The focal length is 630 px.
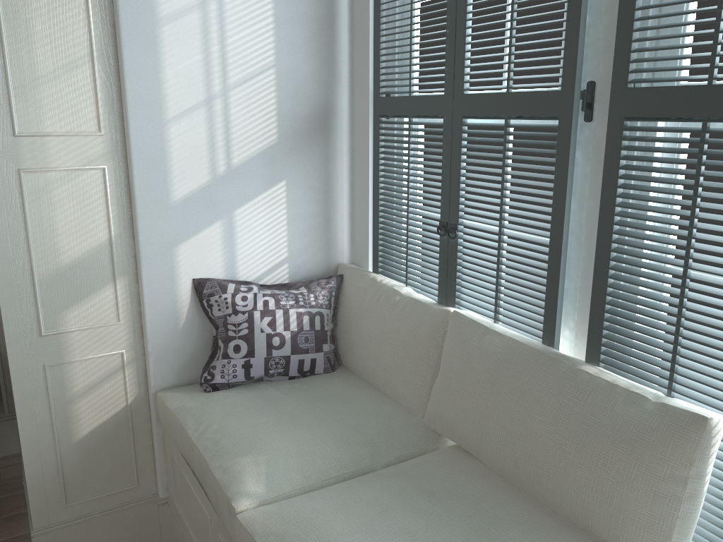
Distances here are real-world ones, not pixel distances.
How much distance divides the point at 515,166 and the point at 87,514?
71.1 inches

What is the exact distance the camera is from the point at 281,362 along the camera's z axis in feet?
6.89

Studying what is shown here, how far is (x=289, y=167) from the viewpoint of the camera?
2212 mm

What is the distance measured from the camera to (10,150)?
5.90 ft

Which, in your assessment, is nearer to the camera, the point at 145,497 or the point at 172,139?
the point at 172,139

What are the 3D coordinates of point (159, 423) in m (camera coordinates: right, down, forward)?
(-0.70, 0.53, 2.17)

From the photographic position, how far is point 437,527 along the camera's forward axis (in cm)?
137

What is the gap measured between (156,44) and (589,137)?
1292mm

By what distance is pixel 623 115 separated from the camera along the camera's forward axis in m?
1.31

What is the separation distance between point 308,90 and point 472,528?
151cm

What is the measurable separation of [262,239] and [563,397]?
3.96ft

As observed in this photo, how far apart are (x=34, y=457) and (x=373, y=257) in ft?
4.25

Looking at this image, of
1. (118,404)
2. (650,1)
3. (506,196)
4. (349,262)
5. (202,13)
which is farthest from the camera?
(349,262)

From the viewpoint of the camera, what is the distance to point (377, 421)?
1.83m

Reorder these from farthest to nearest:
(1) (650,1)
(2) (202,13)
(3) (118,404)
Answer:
(3) (118,404)
(2) (202,13)
(1) (650,1)

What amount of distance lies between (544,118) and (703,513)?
92 centimetres

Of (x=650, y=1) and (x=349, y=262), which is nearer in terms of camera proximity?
(x=650, y=1)

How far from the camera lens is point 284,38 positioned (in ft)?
6.91

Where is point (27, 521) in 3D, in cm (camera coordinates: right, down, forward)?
(-129, 96, 241)

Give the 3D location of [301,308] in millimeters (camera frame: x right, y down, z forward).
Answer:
(-207, 130, 2152)

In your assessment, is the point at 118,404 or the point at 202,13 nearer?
the point at 202,13

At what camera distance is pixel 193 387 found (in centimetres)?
211

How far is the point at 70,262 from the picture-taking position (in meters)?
1.94
